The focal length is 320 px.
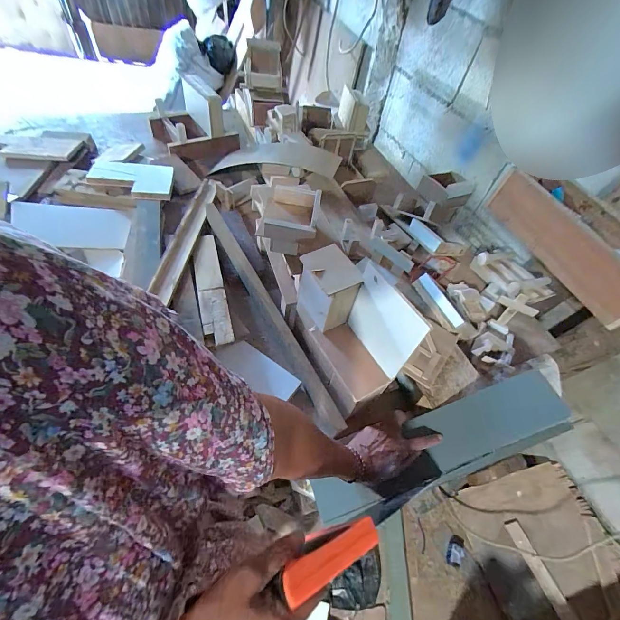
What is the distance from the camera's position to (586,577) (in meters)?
0.94

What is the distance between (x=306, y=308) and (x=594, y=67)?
84.8 cm

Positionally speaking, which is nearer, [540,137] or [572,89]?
[572,89]

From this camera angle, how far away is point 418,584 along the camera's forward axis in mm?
1045

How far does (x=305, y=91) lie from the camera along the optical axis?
1.88m

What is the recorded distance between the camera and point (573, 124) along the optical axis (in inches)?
32.22

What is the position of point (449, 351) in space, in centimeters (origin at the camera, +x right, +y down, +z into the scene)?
(25.6, 7.5, 58.7)

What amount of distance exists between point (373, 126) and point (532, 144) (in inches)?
28.77

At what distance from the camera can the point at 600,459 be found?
0.94 meters

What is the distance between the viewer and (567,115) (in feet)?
2.66

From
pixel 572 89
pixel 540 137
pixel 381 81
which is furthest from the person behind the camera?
pixel 381 81

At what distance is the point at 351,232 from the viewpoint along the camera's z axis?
727 millimetres

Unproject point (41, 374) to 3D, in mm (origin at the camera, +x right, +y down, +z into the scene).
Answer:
(-109, 26, 129)

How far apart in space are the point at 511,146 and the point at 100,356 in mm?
1134

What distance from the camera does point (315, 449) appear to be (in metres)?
0.35

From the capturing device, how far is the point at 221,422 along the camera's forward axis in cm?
22.3

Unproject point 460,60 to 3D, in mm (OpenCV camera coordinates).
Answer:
(476, -790, 1011)

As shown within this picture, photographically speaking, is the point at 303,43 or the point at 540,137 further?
the point at 303,43

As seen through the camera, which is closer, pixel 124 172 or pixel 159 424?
pixel 159 424

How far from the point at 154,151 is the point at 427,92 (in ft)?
3.05

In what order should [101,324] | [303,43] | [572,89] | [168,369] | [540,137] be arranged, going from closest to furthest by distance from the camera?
[101,324] < [168,369] < [572,89] < [540,137] < [303,43]

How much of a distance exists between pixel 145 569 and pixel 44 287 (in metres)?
0.21

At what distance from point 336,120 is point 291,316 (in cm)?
89.3
